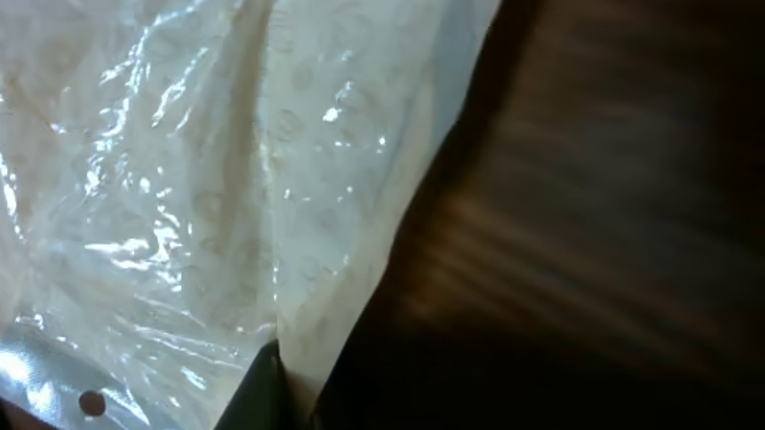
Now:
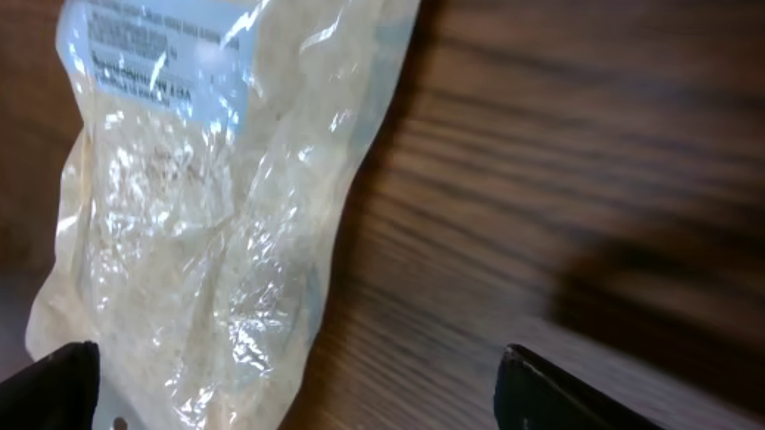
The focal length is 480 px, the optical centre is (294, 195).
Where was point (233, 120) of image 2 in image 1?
out of view
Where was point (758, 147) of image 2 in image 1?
out of view
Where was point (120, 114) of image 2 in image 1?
out of view
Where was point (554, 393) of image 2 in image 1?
on the gripper
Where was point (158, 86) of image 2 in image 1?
out of view
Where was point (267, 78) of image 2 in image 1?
out of view
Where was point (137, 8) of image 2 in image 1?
out of view
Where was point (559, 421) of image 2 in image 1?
on the gripper
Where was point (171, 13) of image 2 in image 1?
out of view
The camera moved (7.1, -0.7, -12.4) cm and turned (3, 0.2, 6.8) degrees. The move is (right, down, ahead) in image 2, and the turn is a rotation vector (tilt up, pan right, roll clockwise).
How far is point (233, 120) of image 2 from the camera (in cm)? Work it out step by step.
Match in image 1: out of view, so can't triangulate
Depth by eye: about 13.4 cm
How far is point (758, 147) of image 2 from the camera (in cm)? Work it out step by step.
Match in image 1: out of view, so can't triangulate
Depth by eye: about 7.9 cm
